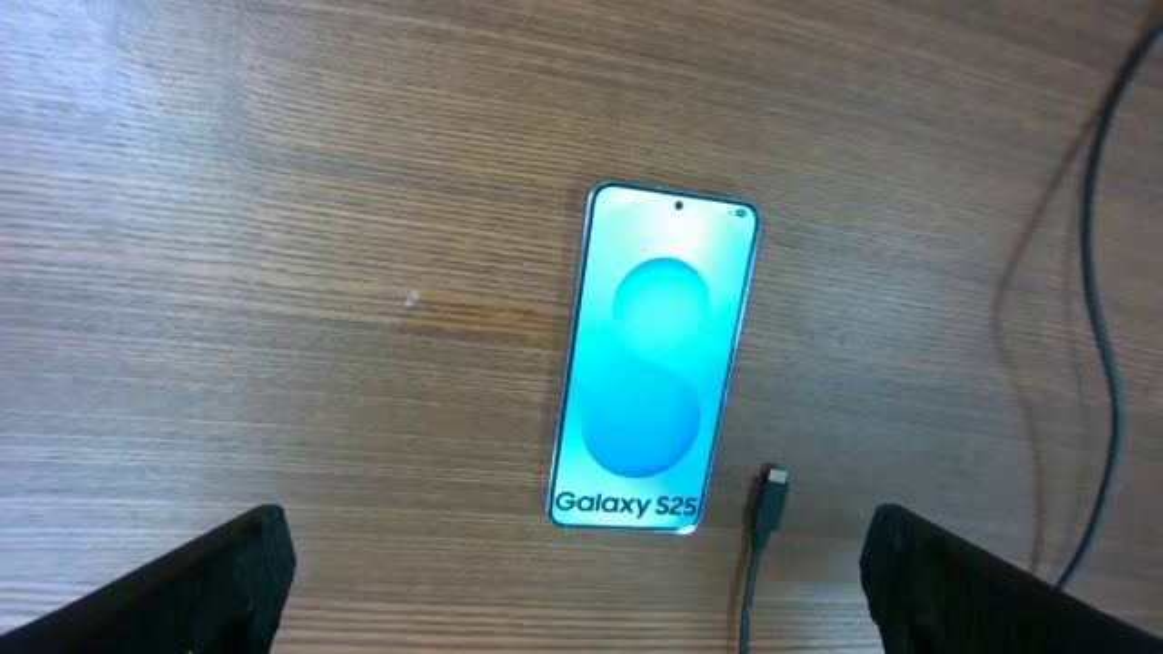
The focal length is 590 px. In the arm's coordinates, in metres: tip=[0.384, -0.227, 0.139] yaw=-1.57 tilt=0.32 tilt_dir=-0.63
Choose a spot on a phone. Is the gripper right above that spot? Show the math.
Phone: pixel (667, 246)
Spot straight below the gripper: (511, 338)
Error right in the picture ≈ 0.062 m
Error up in the picture ≈ 0.038 m
Picture right, in the arm's axes = (cos(yaw), sin(yaw)) = (cos(-1.57), sin(-1.57)) = (0.001, -1.000)
Picture up, in the arm's axes = (-sin(yaw), cos(yaw)) = (1.000, 0.001)
Move = error right × picture right + error up × picture up = 0.062 × (0.001, -1.000) + 0.038 × (1.000, 0.001) = (0.038, -0.062) m
New position = tip + move = (0.384, -0.227) + (0.038, -0.062) = (0.422, -0.289) m
Length of the move = √(0.038² + (-0.062)²) = 0.073 m
Lined up (within 0.02 m)? 0.073 ≥ 0.02, so no
